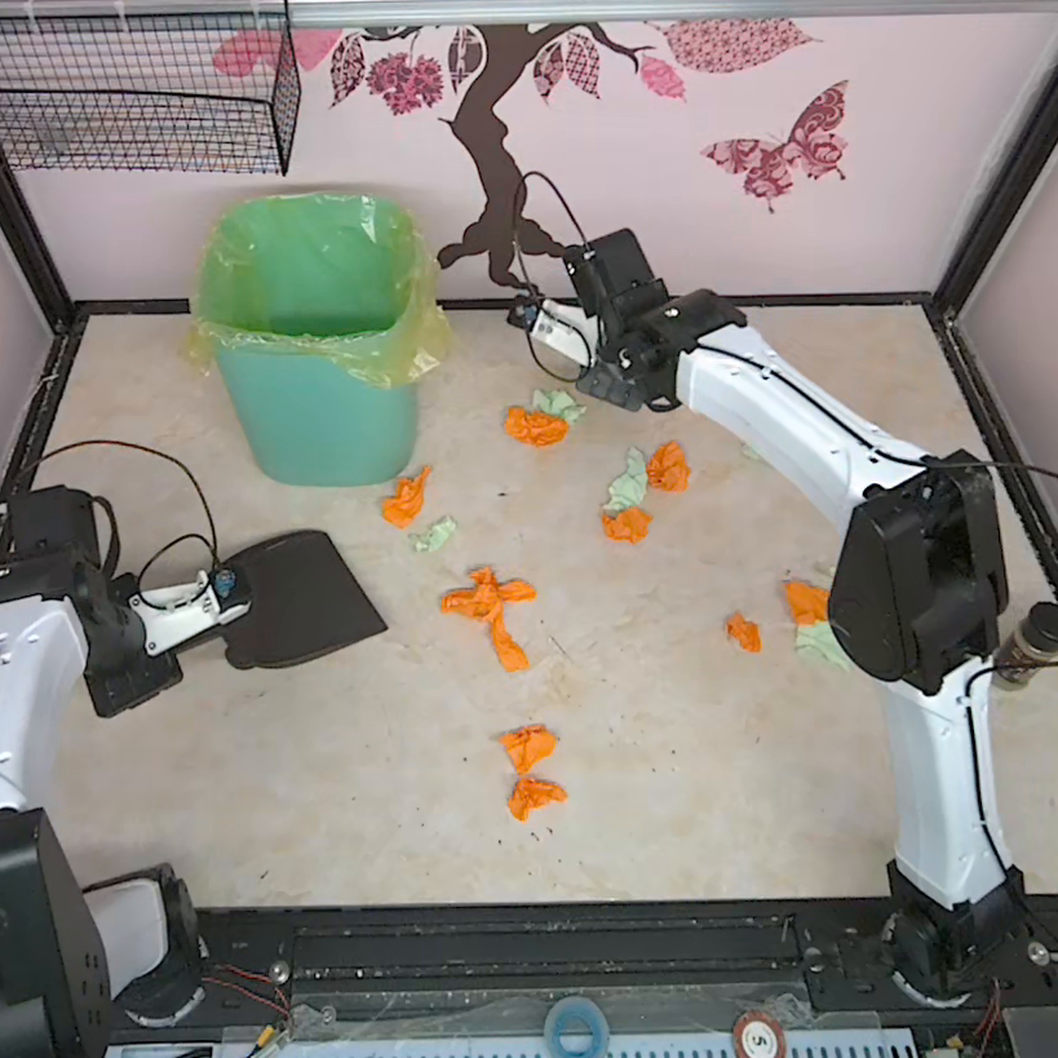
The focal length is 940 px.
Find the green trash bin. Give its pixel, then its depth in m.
(319, 313), 1.029 m
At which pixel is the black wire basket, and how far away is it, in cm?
(217, 94), 81.9 cm
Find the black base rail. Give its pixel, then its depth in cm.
(286, 986), 74.6 cm
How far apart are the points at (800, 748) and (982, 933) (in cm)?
23.1
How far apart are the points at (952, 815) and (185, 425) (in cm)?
85.8
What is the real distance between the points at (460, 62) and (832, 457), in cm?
64.0
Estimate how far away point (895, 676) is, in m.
0.571
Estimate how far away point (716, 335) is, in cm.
68.4
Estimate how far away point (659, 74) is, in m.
1.044
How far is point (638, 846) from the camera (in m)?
0.822
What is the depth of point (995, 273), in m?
1.193
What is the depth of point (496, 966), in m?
0.769
